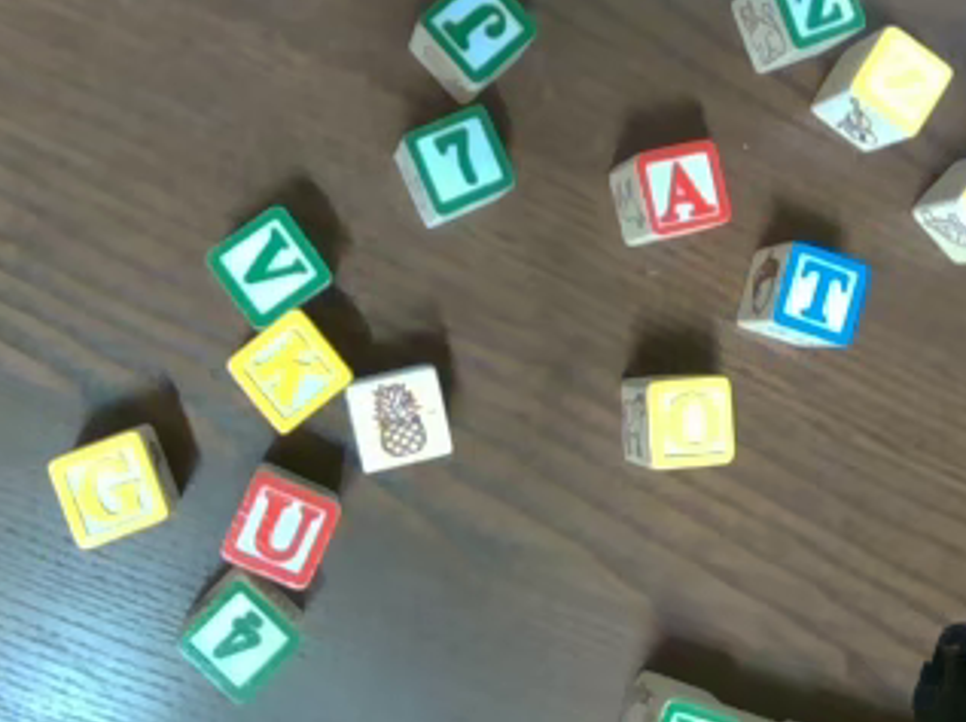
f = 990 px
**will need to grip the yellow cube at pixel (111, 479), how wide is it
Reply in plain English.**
0.035 m, roughly.

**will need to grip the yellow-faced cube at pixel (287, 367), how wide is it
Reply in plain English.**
0.030 m, roughly.

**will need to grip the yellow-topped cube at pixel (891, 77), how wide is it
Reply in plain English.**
0.037 m, roughly.

